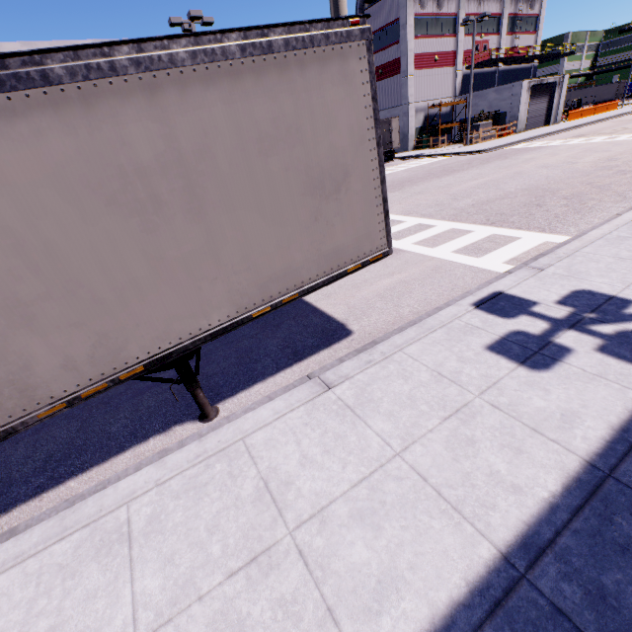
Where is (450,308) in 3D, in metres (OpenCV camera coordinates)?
(2.32, -0.13, 5.44)

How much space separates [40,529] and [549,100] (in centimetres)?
5239

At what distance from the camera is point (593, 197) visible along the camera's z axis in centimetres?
1065

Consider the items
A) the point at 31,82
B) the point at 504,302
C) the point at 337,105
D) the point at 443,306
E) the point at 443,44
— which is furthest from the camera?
the point at 443,44

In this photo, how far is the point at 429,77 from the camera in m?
36.2

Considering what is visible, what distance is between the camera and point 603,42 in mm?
77625

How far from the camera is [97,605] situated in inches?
98.0

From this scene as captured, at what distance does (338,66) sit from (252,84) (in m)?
1.08

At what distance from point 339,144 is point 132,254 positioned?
2682 millimetres

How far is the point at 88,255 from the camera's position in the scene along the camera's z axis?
2963 millimetres

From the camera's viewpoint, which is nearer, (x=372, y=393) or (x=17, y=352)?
(x=17, y=352)

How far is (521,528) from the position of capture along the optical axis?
8.13 feet

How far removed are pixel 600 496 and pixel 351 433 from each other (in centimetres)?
217

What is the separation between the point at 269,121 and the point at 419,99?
42175mm

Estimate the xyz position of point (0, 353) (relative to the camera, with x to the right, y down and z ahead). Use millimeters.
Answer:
(-2869, 337, 2873)

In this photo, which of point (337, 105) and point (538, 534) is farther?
point (337, 105)

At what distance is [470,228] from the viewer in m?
9.94

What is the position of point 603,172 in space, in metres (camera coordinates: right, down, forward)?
(12.44, -6.21, 13.66)

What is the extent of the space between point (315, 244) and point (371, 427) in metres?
2.37

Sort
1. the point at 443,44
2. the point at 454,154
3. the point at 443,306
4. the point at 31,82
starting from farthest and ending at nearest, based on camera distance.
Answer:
the point at 443,44 → the point at 454,154 → the point at 443,306 → the point at 31,82

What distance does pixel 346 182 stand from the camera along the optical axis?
4.10 metres

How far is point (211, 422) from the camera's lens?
441 centimetres
